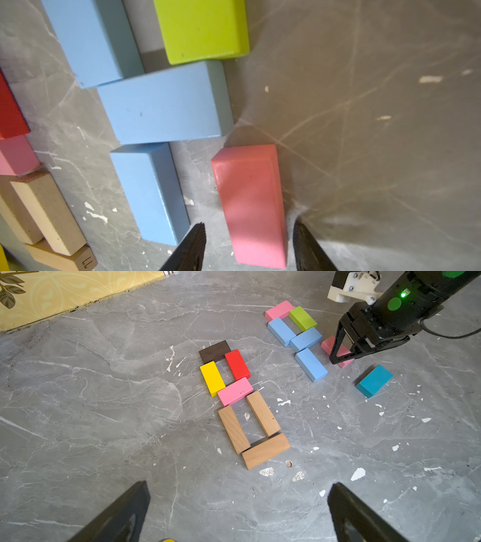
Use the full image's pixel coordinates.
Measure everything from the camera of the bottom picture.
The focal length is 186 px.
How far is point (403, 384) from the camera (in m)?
0.337
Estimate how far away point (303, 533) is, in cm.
25.3
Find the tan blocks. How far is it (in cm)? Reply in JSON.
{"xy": [263, 417], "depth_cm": 30.9}
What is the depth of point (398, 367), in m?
0.352
